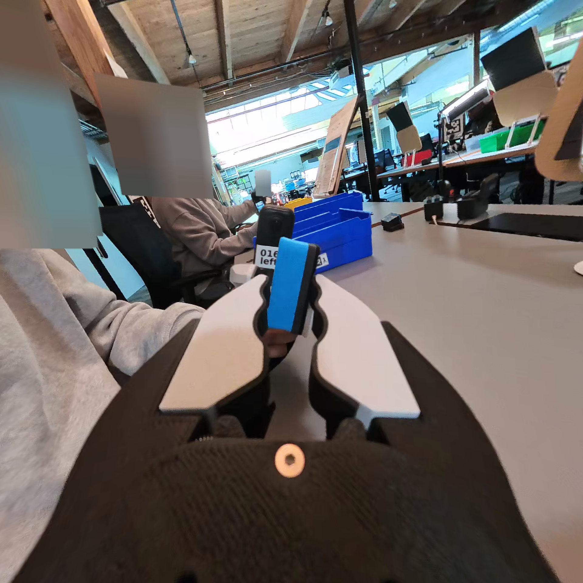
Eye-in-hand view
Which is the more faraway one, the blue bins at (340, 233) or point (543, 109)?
Point (543, 109).
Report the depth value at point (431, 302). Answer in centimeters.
35.9 cm.
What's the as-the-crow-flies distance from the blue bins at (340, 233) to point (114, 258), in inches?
183.6 in.
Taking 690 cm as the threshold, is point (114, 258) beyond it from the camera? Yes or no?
No.
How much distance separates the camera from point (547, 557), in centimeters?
12.9 cm.
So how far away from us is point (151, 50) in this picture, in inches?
140.7 in.
